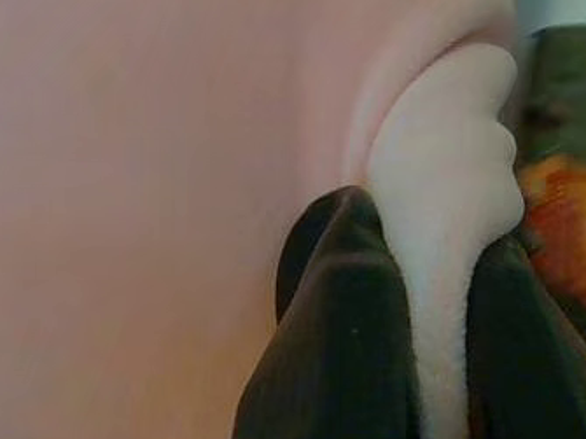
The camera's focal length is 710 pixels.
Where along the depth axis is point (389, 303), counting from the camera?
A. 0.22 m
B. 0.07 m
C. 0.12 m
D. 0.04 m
B.
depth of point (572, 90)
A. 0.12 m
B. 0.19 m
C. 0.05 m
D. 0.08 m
B.
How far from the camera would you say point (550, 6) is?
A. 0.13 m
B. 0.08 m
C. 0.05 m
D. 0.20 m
D.
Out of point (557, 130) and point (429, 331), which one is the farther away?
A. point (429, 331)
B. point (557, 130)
B.
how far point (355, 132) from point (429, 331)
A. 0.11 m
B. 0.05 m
B.
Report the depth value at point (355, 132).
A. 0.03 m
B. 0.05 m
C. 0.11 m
C.
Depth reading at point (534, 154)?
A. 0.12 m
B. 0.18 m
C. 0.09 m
B.
